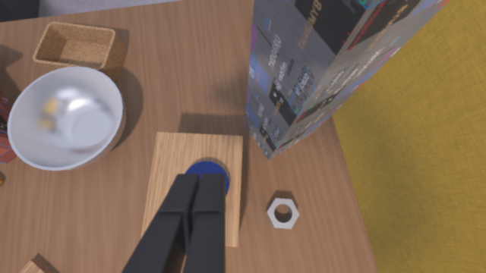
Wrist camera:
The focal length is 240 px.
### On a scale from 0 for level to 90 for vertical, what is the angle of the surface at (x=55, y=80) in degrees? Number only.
76

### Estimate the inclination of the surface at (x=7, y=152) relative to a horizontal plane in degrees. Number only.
90

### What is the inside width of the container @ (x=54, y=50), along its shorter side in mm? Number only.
56

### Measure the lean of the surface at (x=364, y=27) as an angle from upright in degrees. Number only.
0

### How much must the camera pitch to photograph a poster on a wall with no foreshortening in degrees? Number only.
74

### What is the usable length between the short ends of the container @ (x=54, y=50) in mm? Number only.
86

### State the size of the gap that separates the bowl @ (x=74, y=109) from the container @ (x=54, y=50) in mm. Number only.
7

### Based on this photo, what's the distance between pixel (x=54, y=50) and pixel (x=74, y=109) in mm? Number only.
92

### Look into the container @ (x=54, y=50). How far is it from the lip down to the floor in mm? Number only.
32

